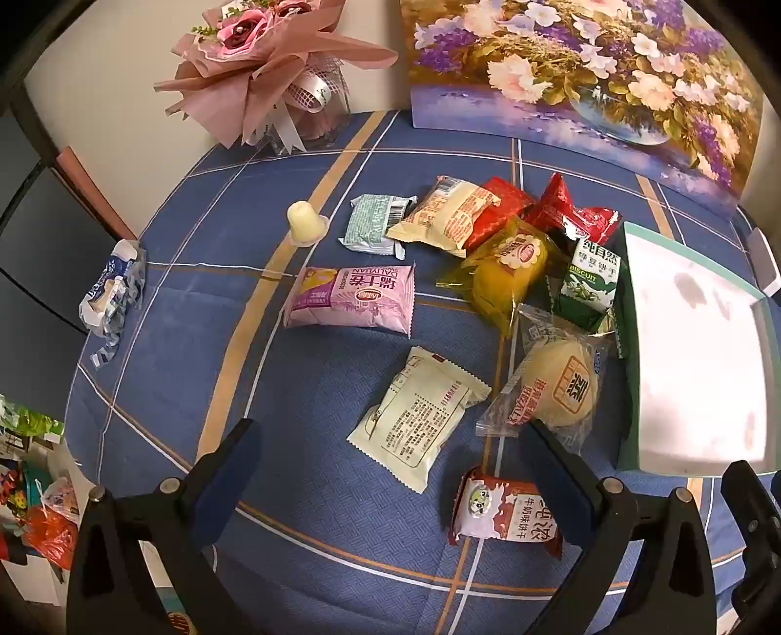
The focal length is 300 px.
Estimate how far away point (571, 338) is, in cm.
18.5
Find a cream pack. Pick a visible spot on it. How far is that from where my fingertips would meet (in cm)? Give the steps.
Where the fingertips would meet: at (388, 413), depth ≈ 13.1 cm
Cream pack: at (420, 420), depth ≈ 18.8 cm
Ahead = object depth - fingertip depth = 18.8 - 13.1 = 5.7 cm
Right of the fingertips ≈ 2.0 cm
Down from the fingertips ≈ 2.0 cm
Straight-line distance = sqrt(ahead^2 + right^2 + down^2) = sqrt(5.7^2 + 2.0^2 + 2.0^2) = 6.4 cm
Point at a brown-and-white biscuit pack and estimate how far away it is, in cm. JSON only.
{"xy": [508, 513], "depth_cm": 14.5}
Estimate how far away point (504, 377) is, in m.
0.21
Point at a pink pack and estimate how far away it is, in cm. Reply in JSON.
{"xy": [352, 301], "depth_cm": 21.4}
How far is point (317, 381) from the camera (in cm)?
23.0
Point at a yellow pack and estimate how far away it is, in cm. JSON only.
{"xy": [503, 269], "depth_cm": 19.9}
